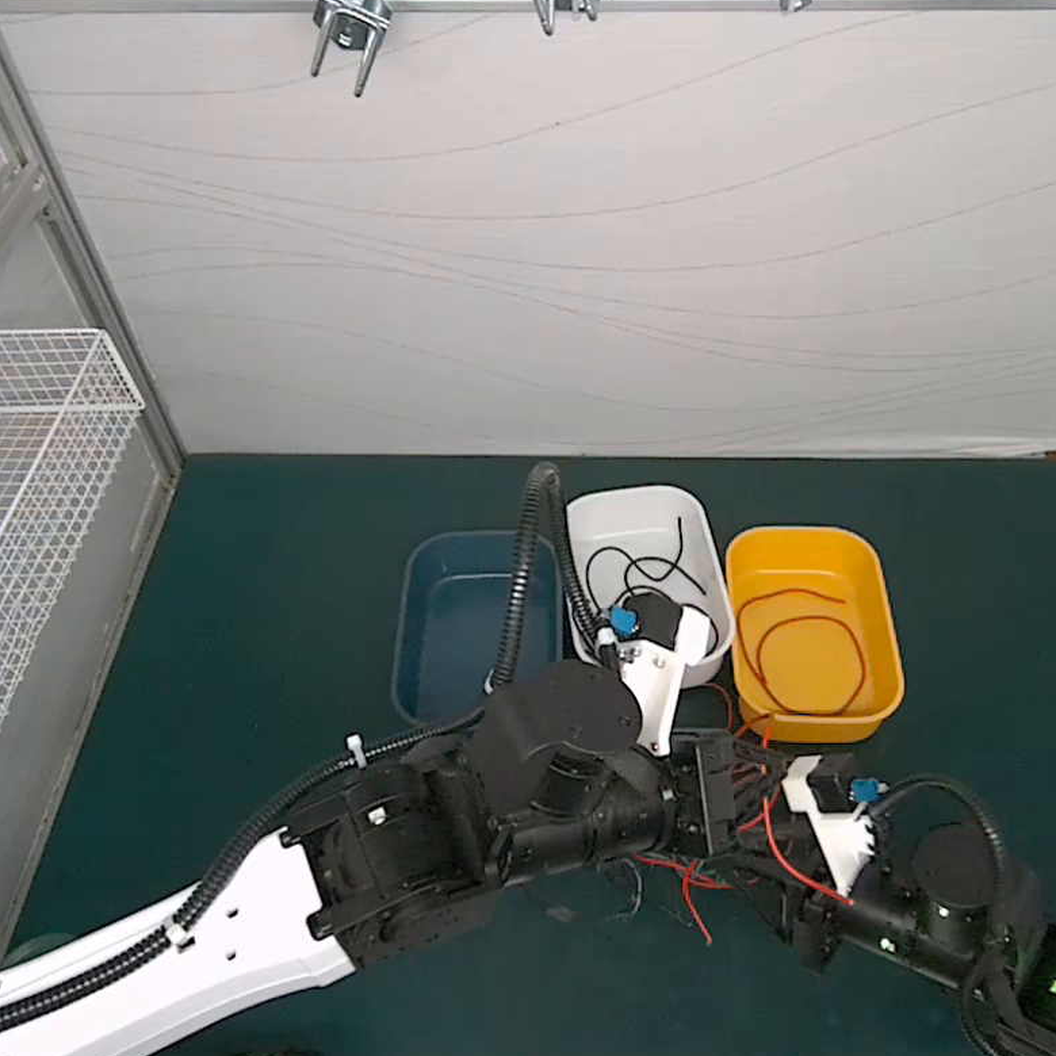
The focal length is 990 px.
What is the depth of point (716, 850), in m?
0.526
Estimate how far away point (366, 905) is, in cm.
44.0
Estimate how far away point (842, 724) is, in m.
0.997
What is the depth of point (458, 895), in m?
0.461
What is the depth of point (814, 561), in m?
1.059
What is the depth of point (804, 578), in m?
1.119
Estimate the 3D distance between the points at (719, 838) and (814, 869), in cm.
19.7
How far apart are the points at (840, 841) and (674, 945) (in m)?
0.252
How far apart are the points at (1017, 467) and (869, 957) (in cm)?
76.9
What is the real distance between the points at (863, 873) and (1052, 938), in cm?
12.4
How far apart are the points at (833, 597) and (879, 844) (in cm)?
46.6
